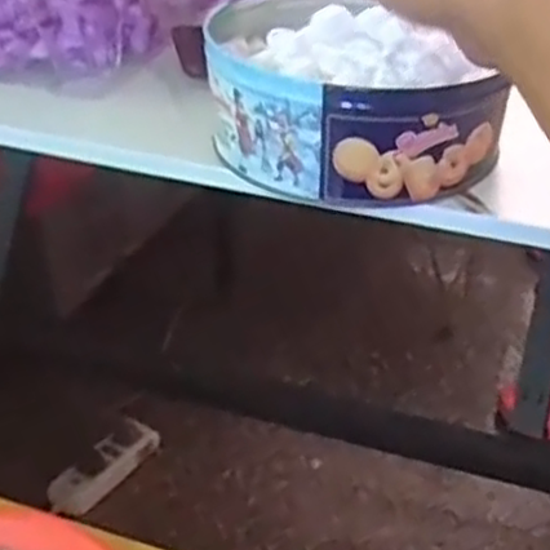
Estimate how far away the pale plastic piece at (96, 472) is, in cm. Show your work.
Endpoints: (145, 424), (56, 513)
Actual size ≈ 18.0 cm
Size in the image = √((145 − 56)² + (513 − 424)²) = 126 px
Focal length ≈ 870 px
Depth = focal length × actual size ÷ size in the image = 870 × 18.0 ÷ 126 = 124.3 cm
